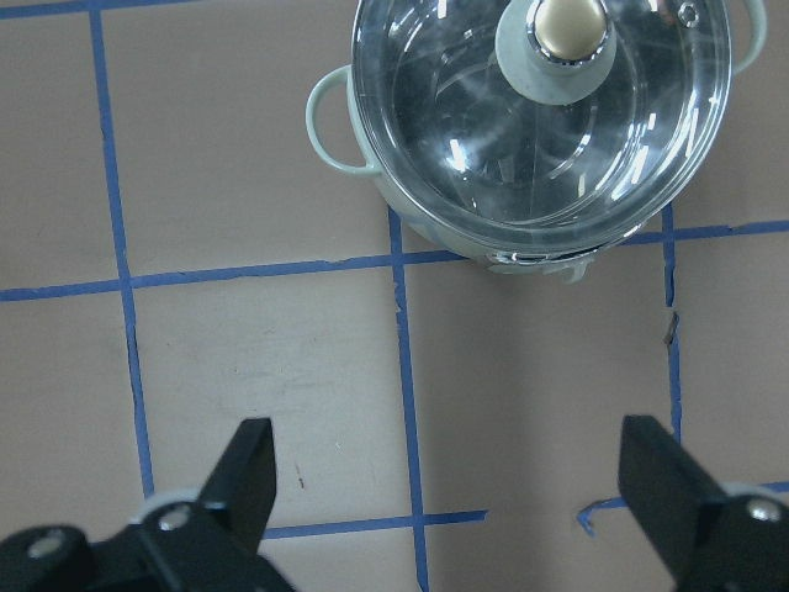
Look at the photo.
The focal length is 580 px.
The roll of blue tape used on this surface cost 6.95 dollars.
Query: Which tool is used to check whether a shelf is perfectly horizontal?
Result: A spirit level
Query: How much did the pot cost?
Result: The photo doesn't show what the pot cost.
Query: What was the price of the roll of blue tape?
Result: 6.95 dollars
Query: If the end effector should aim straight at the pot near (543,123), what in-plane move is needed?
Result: 3.5 inches right / 4.3 inches up.
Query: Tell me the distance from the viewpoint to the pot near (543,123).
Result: 17.9 inches.
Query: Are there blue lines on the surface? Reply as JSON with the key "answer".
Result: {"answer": "yes"}
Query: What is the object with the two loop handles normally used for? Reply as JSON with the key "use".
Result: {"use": "cooking food"}
